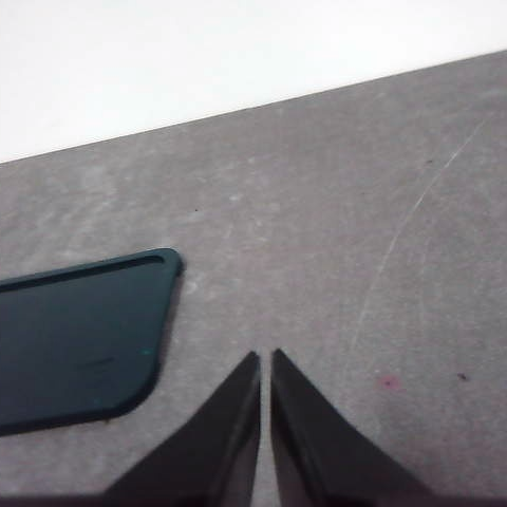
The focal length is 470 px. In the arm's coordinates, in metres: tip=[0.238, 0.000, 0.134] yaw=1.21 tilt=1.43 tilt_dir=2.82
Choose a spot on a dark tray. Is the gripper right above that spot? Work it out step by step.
Dark tray: pixel (34, 342)
Spot straight below the gripper: below the picture
Gap right in the picture ~ -0.194 m
Gap up in the picture ~ 0.172 m
Picture right, in the arm's axes = (cos(yaw), sin(yaw)) = (cos(1.21), sin(1.21)) = (0.353, 0.936)
Picture up, in the arm's axes = (-sin(yaw), cos(yaw)) = (-0.936, 0.353)
Move = gap right * picture right + gap up * picture up = -0.194 * (0.353, 0.936) + 0.172 * (-0.936, 0.353) = (-0.229, -0.121) m
New position = tip + move = (0.238, 0.000) + (-0.229, -0.121) = (0.009, -0.121) m
Distance to move = sqrt((-0.229)**2 + (-0.121)**2) = 0.259 m
Lined up (within 0.02 m)? 0.259 >= 0.02, so no
